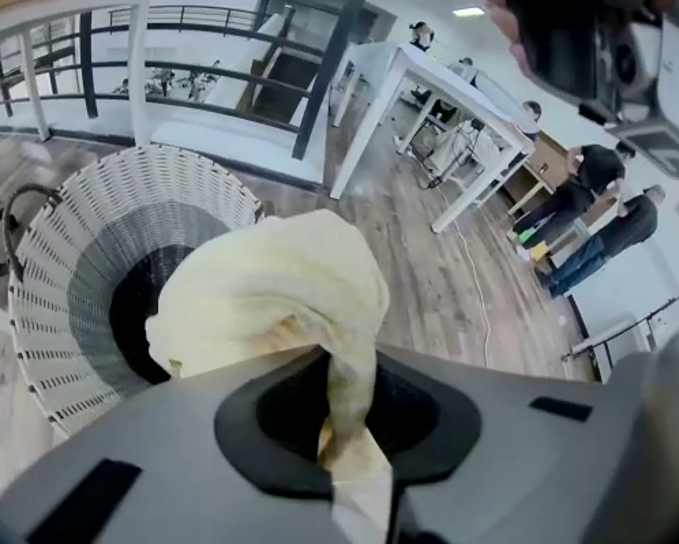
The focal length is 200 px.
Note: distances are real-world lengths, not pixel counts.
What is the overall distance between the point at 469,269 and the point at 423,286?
0.51 m

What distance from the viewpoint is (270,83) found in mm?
607

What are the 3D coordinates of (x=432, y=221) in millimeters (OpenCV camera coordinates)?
(635, -334, 1291)

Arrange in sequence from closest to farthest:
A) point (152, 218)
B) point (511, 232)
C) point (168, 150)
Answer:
point (168, 150), point (152, 218), point (511, 232)

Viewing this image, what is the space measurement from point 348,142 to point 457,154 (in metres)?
1.04

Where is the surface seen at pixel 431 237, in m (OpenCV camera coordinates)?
(0.560, -0.200, 1.170)

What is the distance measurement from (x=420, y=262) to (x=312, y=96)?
0.92 metres

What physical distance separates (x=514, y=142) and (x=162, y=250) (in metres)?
1.40

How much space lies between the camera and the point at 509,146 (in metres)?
0.70

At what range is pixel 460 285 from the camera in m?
1.05

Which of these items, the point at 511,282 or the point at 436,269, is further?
the point at 511,282

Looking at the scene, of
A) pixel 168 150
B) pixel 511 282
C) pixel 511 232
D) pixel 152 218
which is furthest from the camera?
pixel 511 232

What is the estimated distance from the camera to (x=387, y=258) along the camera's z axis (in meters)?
0.92

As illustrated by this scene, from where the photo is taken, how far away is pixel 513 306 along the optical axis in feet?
3.95

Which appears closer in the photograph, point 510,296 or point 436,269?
point 436,269

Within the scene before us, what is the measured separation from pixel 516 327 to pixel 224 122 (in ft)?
7.03

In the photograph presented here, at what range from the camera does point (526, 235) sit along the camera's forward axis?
1.77 metres

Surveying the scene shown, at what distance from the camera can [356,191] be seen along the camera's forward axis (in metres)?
1.11

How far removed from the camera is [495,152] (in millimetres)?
1359

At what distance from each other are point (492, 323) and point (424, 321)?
0.55 m

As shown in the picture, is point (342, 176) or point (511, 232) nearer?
point (342, 176)

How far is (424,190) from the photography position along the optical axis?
60.29 inches

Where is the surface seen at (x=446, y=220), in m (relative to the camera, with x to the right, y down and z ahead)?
(0.646, -0.303, 1.125)
